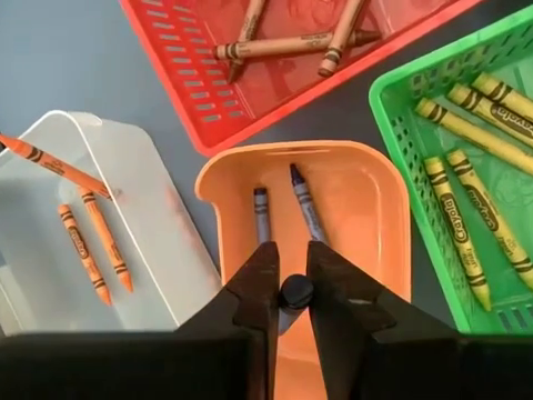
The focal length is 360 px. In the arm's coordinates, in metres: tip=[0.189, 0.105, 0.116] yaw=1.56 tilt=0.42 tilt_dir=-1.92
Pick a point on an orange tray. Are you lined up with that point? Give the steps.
Orange tray: at (373, 223)
Going straight down, the gripper lands at: (352, 190)
Error right in the image ≈ 0.013 m
Error up in the image ≈ -0.019 m
Image right, in the arm's axes = (cos(yaw), sin(yaw)) = (cos(1.56), sin(1.56)) = (0.011, 1.000)
Image up, in the arm's axes = (-sin(yaw), cos(yaw)) = (-1.000, 0.011)
Move = error right × image right + error up × image up = 0.013 × (0.011, 1.000) + (-0.019) × (-1.000, 0.011) = (0.019, 0.013) m
New position = tip + move = (0.189, 0.105) + (0.019, 0.013) = (0.208, 0.118) m
Distance to move = √(0.019² + 0.013²) = 0.023 m
Lined up (within 0.02 m)? 0.023 ≥ 0.02, so no
